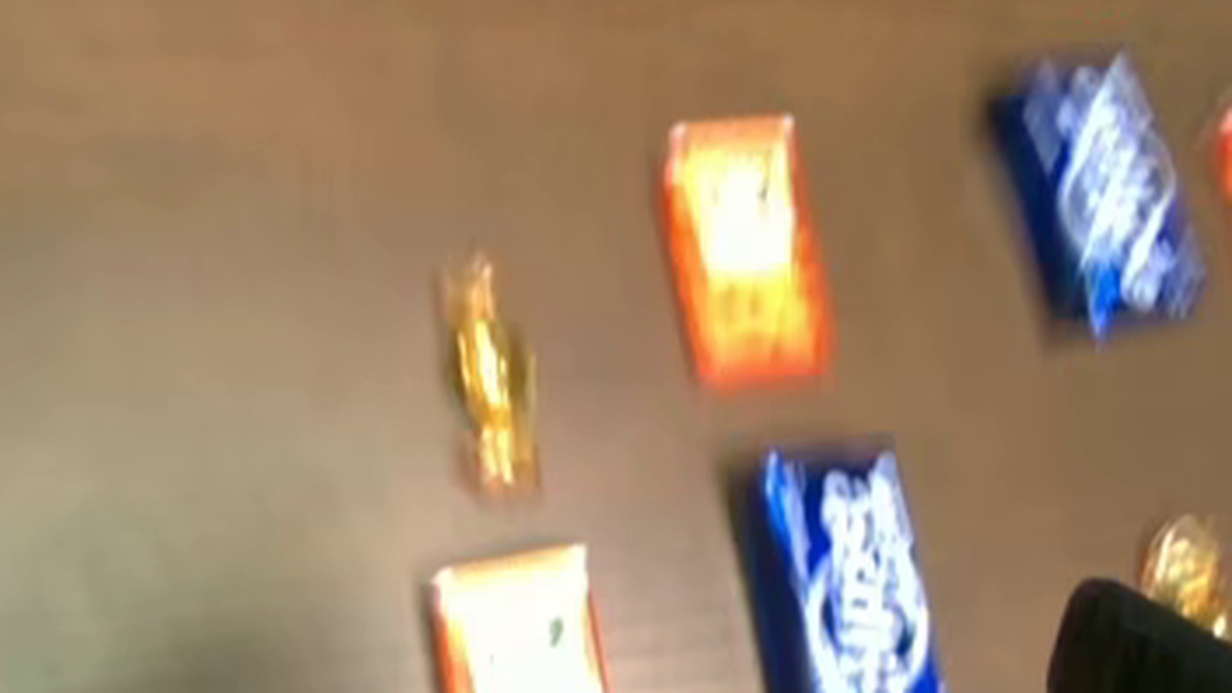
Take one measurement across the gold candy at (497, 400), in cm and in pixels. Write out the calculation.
Actual size ~ 6.5 cm
Edge pixels: (475, 257), (512, 492)
Size in pixels = sqrt((512 - 475)**2 + (492 - 257)**2) = 238 px
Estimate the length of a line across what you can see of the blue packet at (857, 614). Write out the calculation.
Actual size ~ 4.2 cm
Edge pixels: (759, 633), (924, 602)
Size in pixels = sqrt((924 - 759)**2 + (633 - 602)**2) = 168 px
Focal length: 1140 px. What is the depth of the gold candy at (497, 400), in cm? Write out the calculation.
Depth = focal length * actual size / size in pixels = 1140 * 6.5 / 238 = 31.1 cm
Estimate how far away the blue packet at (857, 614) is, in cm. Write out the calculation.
Depth = focal length * actual size / size in pixels = 1140 * 4.2 / 168 = 28.5 cm
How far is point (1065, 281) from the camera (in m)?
0.347
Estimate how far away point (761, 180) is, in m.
0.341
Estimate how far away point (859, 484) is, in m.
0.294
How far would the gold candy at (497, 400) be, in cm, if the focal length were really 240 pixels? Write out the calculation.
Depth = focal length * actual size / size in pixels = 240 * 6.5 / 238 = 6.6 cm
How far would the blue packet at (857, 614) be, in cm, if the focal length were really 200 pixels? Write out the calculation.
Depth = focal length * actual size / size in pixels = 200 * 4.2 / 168 = 5.0 cm
